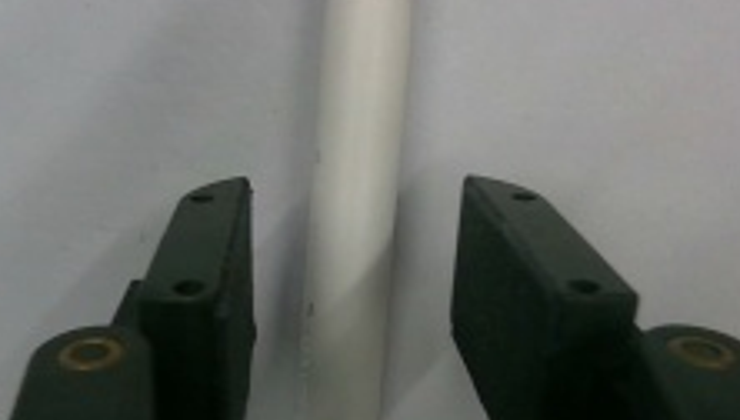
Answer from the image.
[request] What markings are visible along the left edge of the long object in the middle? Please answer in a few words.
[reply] Small dark specks
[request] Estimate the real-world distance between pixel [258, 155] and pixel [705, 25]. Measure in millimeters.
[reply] approximately 76 mm
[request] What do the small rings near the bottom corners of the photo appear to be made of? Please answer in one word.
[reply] Metal
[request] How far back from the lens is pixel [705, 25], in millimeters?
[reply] approximately 125 mm
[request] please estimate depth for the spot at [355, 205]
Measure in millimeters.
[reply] approximately 110 mm
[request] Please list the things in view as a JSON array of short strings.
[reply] ["white rod", "left dark gripper finger", "right dark gripper finger", "pale grey surface"]
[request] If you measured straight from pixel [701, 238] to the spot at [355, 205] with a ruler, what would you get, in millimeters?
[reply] approximately 58 mm
